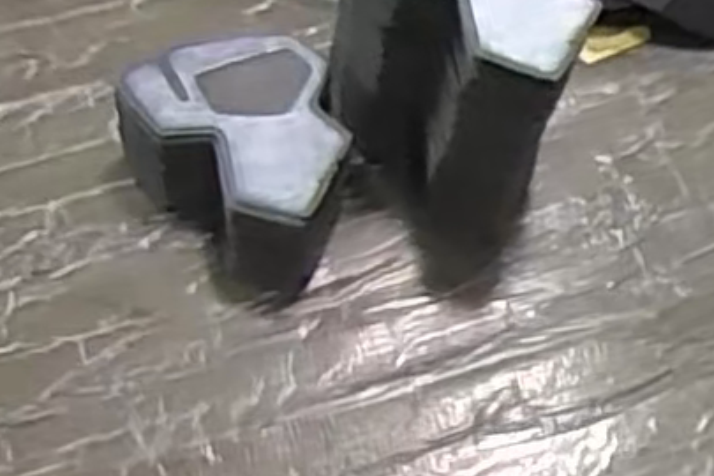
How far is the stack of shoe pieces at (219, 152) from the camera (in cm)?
58.5
